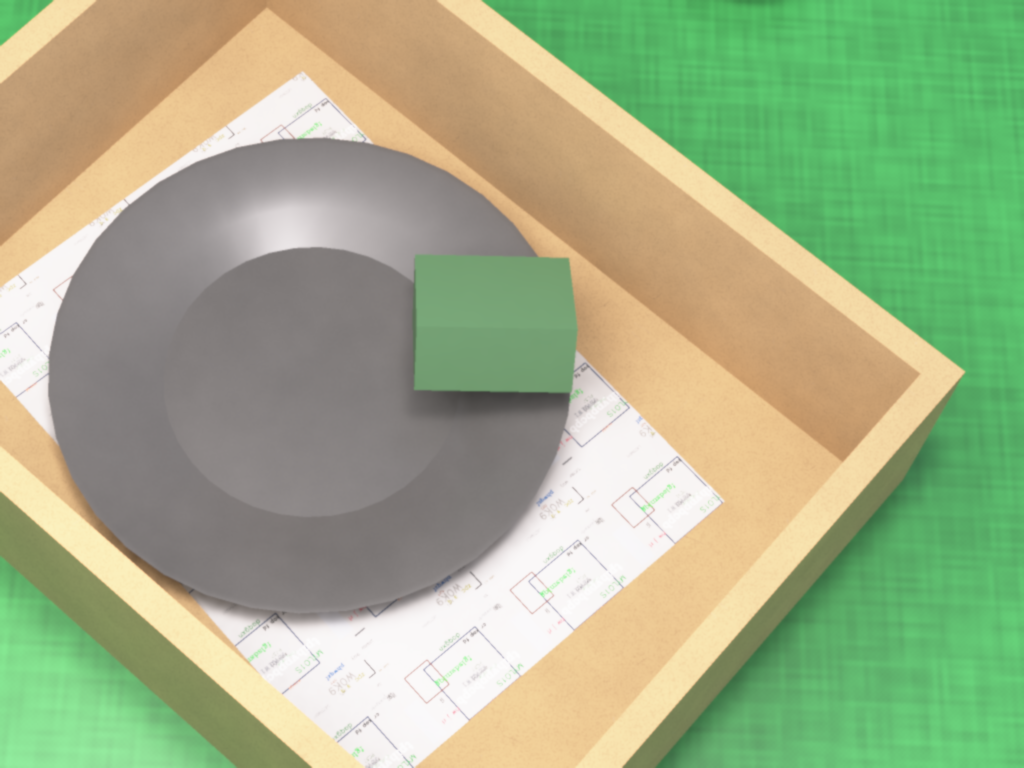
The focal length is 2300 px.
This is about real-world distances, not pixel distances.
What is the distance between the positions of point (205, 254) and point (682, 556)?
0.858 ft

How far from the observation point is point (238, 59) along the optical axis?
3.686ft

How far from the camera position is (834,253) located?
1103mm

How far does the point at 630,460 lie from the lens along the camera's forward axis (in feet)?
3.441

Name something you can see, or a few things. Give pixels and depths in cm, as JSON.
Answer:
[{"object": "block", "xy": [493, 323], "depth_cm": 99.0}]

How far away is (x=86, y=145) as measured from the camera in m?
1.078

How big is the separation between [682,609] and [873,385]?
0.133 metres

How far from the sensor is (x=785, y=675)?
3.329 ft

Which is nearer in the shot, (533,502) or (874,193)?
(533,502)

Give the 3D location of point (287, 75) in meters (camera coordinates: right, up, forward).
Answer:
(-0.109, 0.150, 1.121)

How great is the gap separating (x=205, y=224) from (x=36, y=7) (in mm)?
156

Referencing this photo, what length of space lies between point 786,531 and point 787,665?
0.123 meters

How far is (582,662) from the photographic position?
1008 millimetres

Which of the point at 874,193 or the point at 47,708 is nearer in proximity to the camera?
the point at 47,708

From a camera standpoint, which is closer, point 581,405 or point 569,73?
point 569,73

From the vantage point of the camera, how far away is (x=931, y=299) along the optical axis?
3.594 feet

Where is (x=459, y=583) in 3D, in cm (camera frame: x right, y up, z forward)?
(-2.3, -8.8, 102.0)

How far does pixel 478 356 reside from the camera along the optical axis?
996 mm
